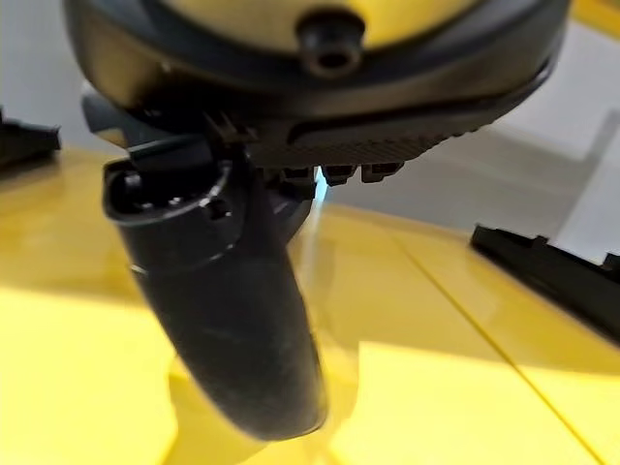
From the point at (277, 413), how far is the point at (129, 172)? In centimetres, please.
6.2 centimetres
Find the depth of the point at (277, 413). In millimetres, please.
70 millimetres
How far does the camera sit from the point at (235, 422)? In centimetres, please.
7.1 centimetres
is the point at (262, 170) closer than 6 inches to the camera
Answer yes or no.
yes
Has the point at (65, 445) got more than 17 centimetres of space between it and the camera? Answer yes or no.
no
